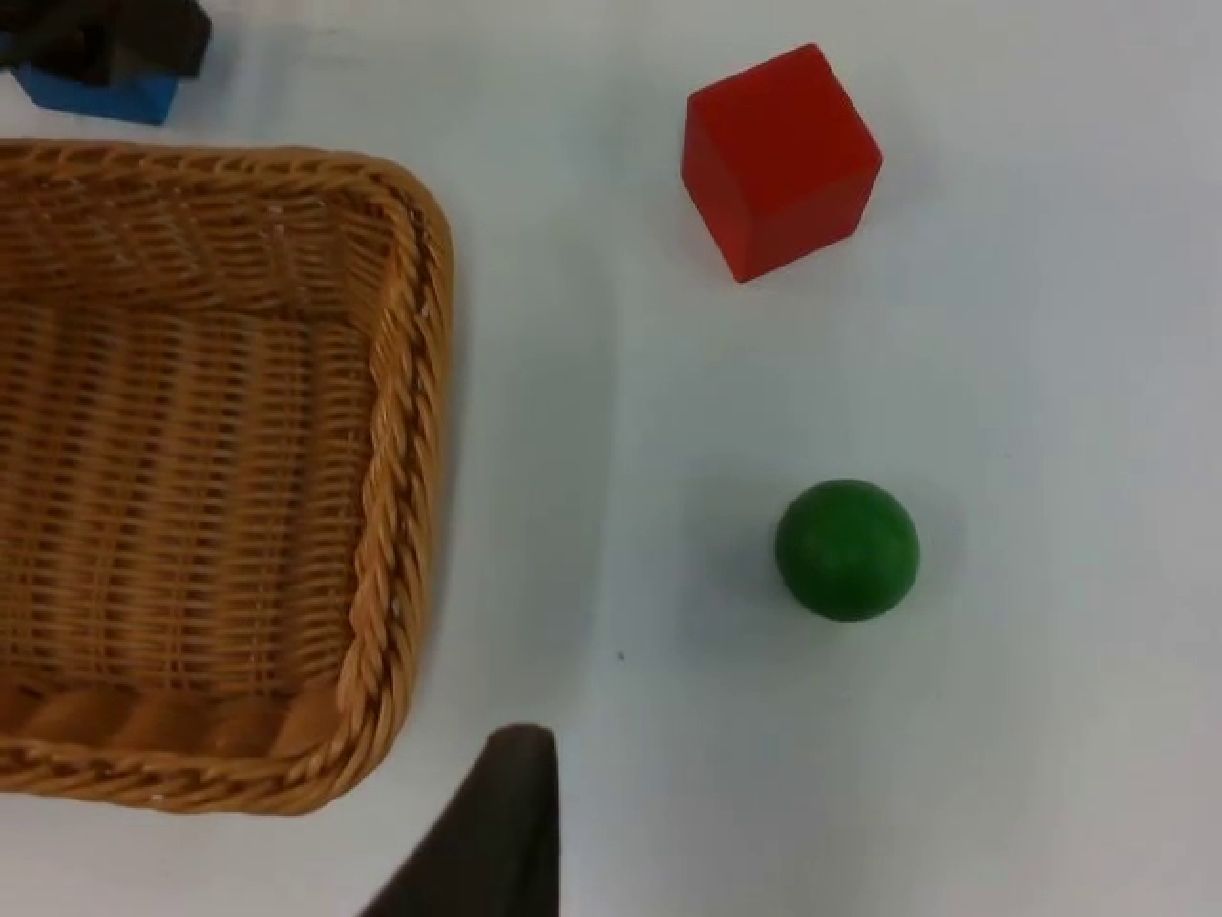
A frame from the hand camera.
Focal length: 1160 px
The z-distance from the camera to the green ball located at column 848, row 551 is 14 inches.
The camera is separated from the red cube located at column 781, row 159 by 15 inches.
